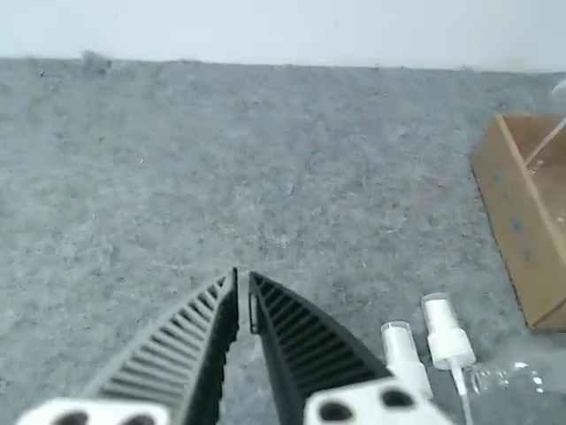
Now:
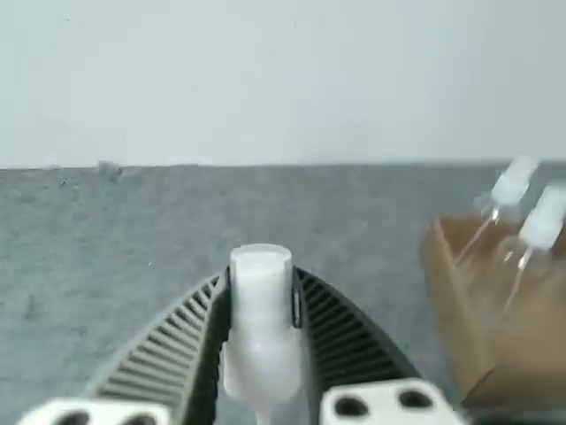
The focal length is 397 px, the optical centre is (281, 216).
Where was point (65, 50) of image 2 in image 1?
out of view
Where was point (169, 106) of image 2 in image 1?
out of view
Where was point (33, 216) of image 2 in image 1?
[5, 110]
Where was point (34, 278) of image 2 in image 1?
[2, 175]
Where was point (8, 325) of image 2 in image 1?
out of view
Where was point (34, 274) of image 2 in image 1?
[2, 170]
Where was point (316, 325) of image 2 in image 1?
on the gripper
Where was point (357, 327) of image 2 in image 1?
on the gripper
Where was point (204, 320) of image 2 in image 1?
on the gripper
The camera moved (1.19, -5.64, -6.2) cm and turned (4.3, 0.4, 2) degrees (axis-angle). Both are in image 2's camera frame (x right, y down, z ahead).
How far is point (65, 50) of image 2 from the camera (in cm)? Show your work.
Same point in image 1: out of view, so can't triangulate
Depth ≈ 40.5 cm
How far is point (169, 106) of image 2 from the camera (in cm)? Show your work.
Same point in image 1: out of view, so can't triangulate
Depth ≈ 44.2 cm
